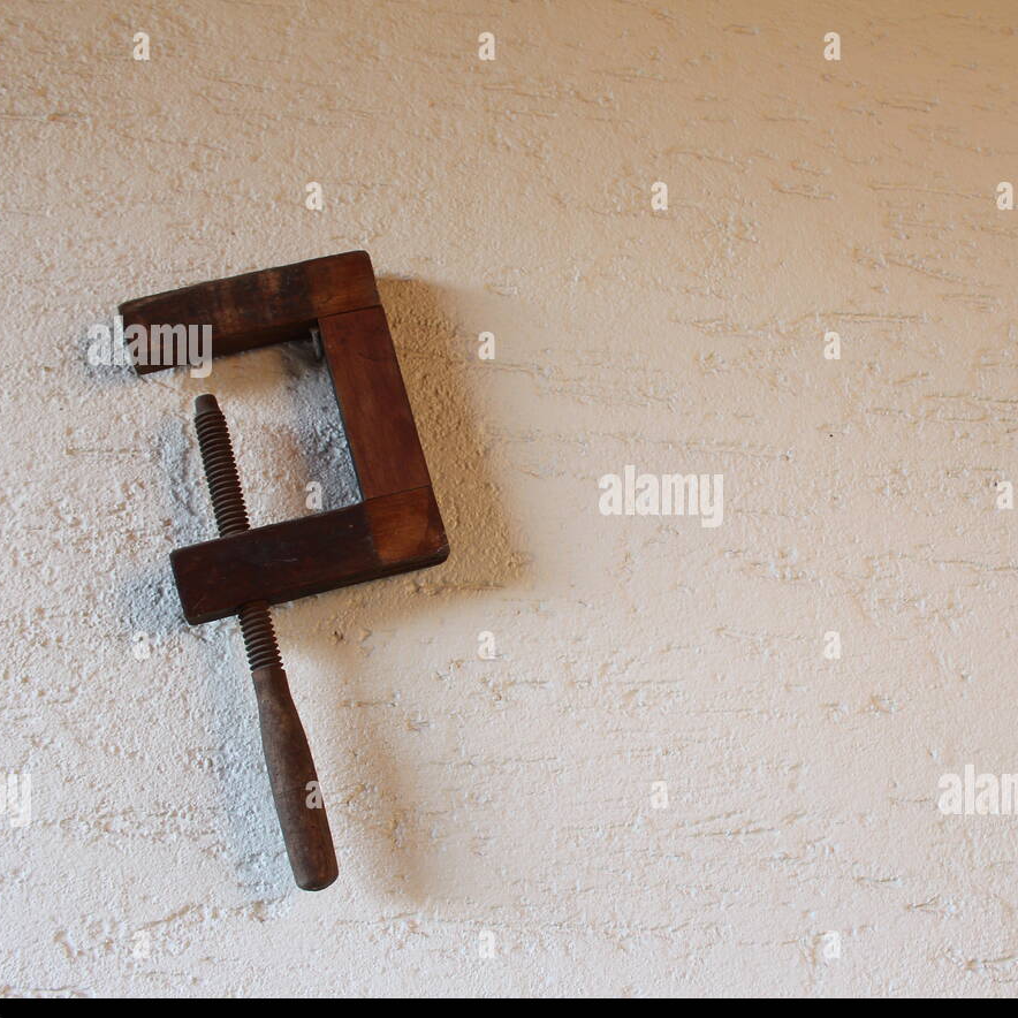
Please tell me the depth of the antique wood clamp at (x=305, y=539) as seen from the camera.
About 1058 mm.

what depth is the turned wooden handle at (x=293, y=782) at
About 1027 mm.

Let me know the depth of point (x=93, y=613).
About 1072 mm.

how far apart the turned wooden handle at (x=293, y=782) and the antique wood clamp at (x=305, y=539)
About 145 mm.

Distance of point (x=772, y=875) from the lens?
About 1116 mm.

